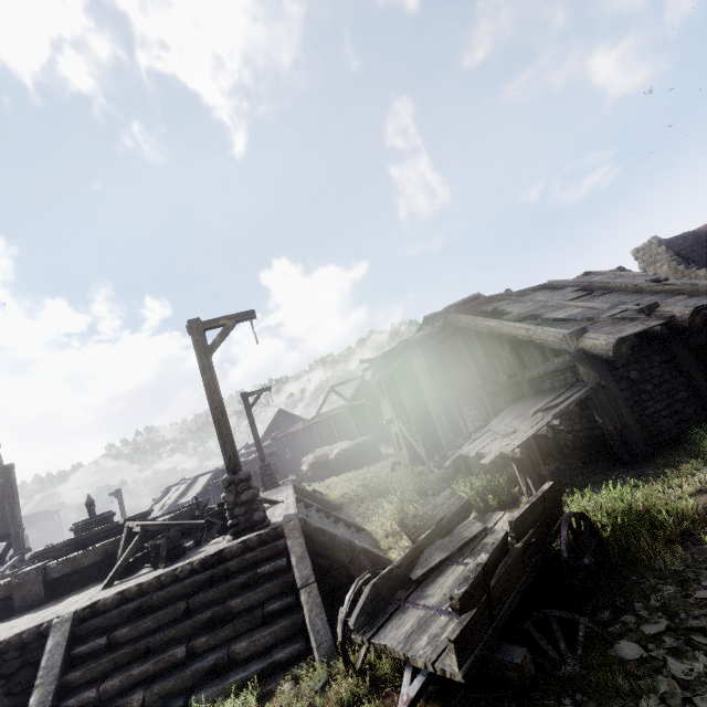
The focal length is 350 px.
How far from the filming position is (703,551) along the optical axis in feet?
14.1

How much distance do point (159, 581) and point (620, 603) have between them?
661 centimetres

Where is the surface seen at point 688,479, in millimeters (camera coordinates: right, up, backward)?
(5783, -2182, -6098)

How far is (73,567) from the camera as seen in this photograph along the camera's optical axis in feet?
26.8

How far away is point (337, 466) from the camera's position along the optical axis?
1047 inches

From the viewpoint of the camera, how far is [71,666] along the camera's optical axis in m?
5.20

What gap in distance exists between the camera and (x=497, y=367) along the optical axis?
12352 mm

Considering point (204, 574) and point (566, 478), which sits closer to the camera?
point (204, 574)

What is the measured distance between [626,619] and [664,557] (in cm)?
110

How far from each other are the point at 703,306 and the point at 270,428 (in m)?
42.4

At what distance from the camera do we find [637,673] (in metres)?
3.07

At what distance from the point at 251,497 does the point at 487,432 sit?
6.50m

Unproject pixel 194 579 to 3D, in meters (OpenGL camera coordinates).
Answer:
(-2.64, -3.76, -5.88)

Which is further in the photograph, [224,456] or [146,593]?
[224,456]

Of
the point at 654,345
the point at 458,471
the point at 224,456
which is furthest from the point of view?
the point at 458,471

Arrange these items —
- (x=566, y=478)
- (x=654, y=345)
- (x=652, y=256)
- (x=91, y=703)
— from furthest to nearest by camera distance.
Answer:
(x=652, y=256)
(x=654, y=345)
(x=566, y=478)
(x=91, y=703)

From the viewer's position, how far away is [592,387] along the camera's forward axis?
27.6ft

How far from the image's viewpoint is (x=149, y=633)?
215 inches

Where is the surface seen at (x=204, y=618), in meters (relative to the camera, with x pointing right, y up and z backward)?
(-2.28, -4.05, -5.41)

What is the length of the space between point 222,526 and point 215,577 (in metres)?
2.85

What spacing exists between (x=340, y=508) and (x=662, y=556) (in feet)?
37.2

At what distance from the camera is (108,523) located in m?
10.9

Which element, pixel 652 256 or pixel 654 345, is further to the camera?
pixel 652 256
